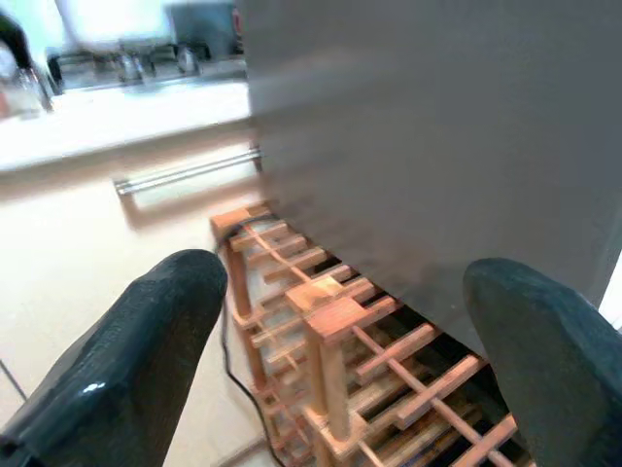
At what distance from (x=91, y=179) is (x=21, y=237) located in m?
0.093

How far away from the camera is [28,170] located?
0.410 metres

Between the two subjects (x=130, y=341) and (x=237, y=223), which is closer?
(x=130, y=341)

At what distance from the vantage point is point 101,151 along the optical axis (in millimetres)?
446

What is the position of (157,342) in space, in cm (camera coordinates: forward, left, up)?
(6.4, 2.6, -1.8)

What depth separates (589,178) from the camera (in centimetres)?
18.7

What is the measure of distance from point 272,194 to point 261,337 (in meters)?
0.236

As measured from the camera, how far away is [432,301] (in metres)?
0.321

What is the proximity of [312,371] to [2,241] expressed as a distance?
35.0cm

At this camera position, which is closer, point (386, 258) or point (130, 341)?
point (130, 341)

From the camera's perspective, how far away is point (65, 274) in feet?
1.517

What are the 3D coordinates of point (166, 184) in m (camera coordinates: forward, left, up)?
(0.498, 0.186, 0.062)

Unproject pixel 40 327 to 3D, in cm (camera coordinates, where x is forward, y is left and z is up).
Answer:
(46.6, 32.5, -11.2)

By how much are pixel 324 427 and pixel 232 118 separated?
394mm

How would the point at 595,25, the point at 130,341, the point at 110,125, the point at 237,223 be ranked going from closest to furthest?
1. the point at 130,341
2. the point at 595,25
3. the point at 110,125
4. the point at 237,223

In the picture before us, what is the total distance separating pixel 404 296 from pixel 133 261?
0.356 m

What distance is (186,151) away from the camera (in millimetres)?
499

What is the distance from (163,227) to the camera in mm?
521

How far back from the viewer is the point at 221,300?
99 mm

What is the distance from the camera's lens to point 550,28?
178 mm

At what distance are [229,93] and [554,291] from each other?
0.485 m

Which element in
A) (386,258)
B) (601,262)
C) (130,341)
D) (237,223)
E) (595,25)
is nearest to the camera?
(130,341)

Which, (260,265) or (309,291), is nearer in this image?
(309,291)
